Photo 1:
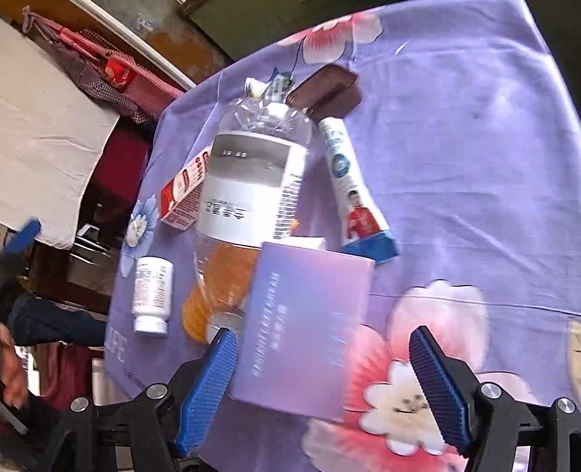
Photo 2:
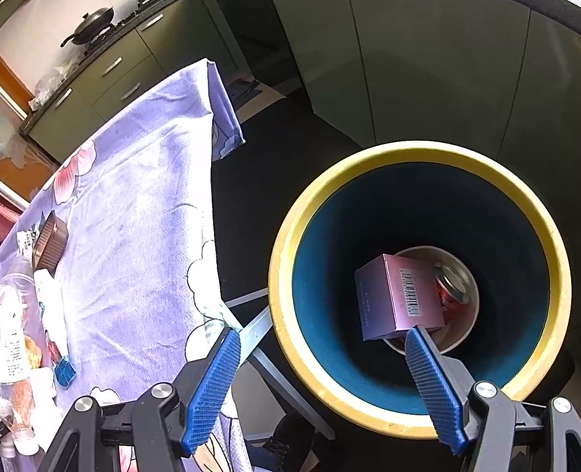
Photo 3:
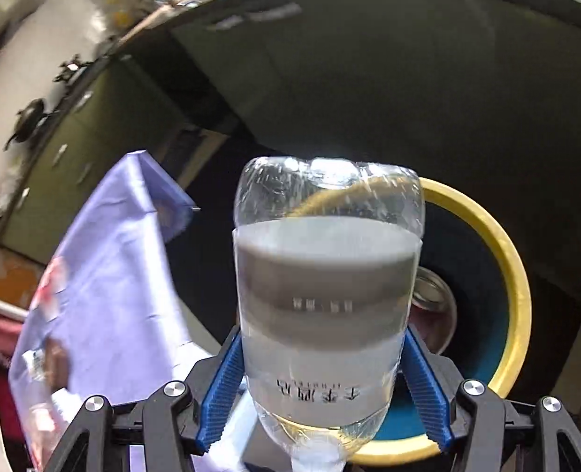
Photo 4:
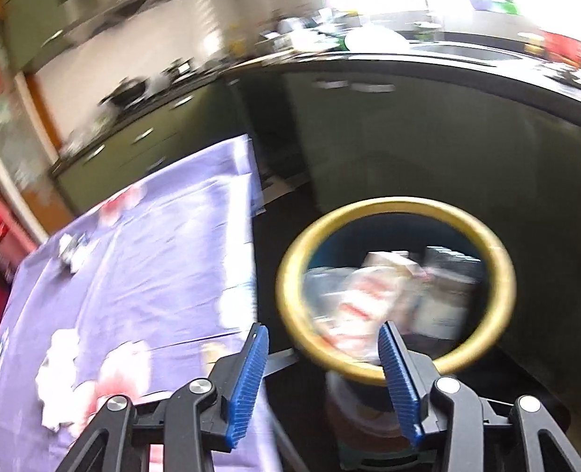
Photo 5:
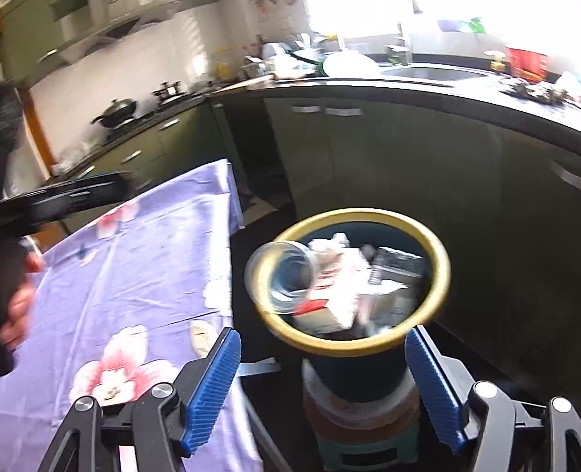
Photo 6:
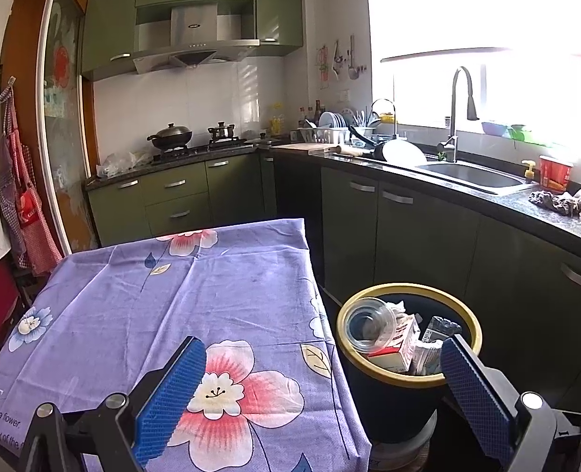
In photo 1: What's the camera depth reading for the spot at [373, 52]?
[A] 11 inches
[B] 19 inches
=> A
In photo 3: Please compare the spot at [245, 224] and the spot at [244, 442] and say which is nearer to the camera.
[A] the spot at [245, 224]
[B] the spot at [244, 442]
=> A
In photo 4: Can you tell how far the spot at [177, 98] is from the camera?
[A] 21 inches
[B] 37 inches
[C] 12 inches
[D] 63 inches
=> D
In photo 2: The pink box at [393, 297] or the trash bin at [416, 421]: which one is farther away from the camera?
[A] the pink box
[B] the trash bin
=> A
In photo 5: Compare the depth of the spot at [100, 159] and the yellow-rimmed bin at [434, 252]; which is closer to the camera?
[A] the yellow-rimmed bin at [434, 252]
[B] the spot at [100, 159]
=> A
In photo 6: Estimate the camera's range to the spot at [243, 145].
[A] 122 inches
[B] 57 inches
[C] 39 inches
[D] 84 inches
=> D
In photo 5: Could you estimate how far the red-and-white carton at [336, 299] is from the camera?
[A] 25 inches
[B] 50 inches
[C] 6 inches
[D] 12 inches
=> D
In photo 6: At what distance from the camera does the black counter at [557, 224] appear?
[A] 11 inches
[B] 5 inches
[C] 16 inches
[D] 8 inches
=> C
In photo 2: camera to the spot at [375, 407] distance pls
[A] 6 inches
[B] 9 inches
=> A
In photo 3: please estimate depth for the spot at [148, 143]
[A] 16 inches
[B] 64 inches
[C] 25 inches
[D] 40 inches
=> B
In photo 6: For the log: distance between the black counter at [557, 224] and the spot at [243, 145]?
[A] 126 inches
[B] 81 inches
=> B
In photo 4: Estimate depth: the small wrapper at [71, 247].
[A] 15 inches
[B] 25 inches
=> A
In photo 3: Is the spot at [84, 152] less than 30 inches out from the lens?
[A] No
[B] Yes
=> A
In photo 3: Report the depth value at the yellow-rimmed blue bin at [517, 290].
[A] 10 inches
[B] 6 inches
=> B
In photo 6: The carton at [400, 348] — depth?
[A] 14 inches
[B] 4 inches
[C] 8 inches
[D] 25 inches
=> A
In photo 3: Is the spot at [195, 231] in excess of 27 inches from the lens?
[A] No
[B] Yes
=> B
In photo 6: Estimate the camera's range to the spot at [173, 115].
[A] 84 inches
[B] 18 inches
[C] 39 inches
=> A
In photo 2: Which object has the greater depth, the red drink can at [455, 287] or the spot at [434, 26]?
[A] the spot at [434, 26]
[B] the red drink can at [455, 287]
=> A
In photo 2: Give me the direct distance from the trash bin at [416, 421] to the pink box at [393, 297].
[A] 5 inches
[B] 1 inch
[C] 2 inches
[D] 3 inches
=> A
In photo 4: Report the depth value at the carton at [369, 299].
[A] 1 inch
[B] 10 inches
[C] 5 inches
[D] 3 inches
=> B
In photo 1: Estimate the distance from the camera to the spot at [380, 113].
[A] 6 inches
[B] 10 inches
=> B
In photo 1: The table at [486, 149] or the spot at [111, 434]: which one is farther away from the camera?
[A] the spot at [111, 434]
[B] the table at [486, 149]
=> B
